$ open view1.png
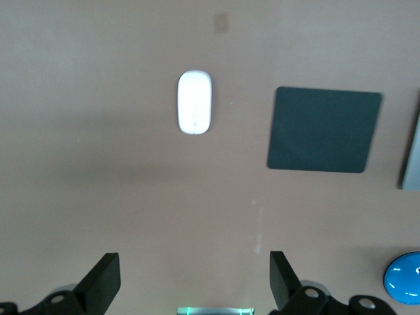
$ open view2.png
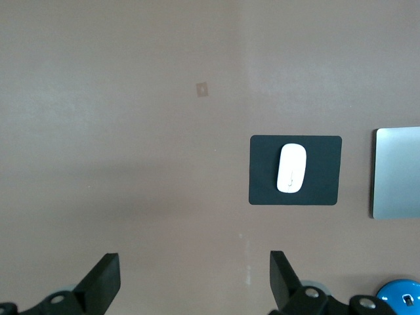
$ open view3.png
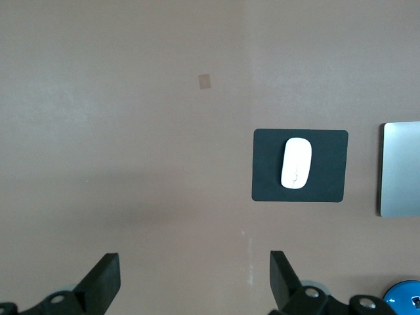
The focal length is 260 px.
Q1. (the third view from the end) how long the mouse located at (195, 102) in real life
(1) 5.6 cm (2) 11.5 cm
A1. (2) 11.5 cm

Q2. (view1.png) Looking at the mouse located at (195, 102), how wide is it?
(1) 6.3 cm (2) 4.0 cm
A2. (1) 6.3 cm

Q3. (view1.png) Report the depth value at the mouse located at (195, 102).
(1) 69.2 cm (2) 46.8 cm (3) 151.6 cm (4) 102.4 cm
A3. (2) 46.8 cm

